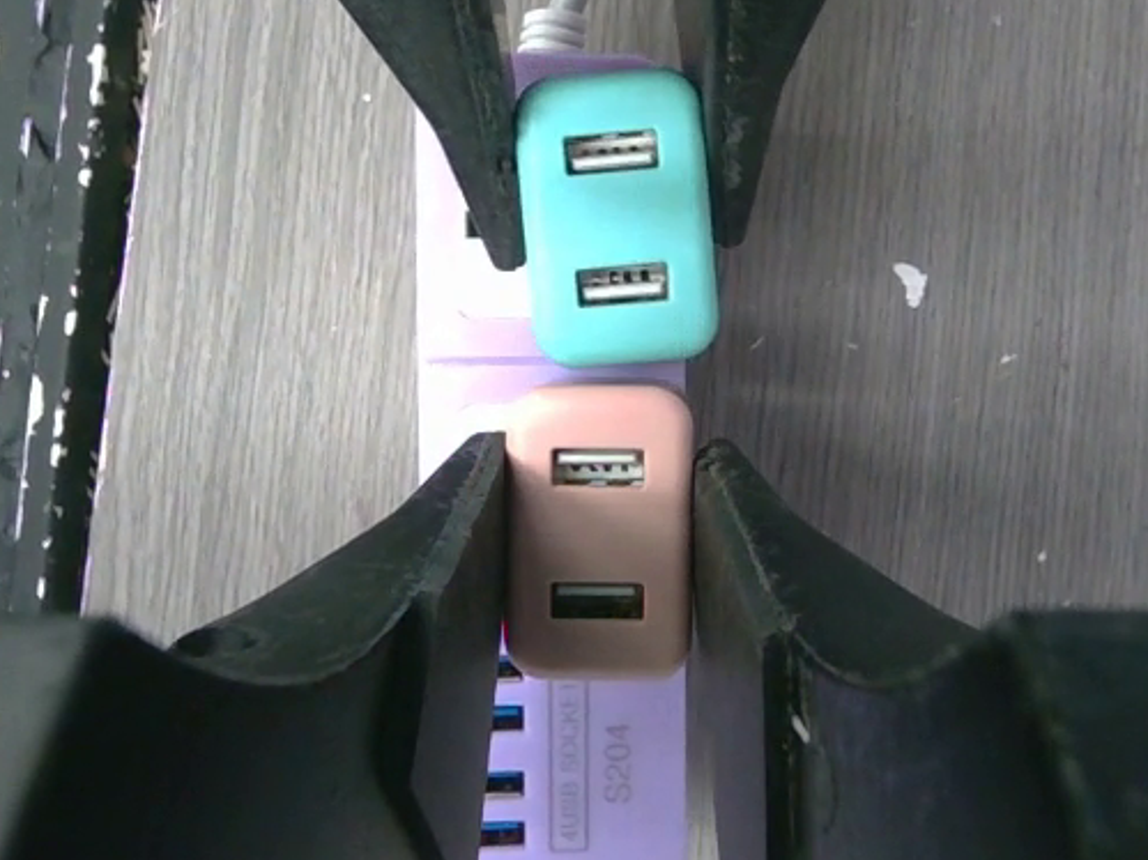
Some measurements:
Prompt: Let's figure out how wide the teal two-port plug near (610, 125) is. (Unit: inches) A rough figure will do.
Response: The width of the teal two-port plug near (610, 125) is 1 inch.

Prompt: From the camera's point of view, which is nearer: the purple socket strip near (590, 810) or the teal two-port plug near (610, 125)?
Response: When the purple socket strip near (590, 810) and the teal two-port plug near (610, 125) are compared by distance to the camera, the closer is the teal two-port plug.

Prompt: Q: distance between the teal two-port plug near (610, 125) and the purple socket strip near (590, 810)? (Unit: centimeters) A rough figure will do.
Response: In the real scene, the teal two-port plug near (610, 125) and the purple socket strip near (590, 810) are separated by 12 centimeters, point to point.

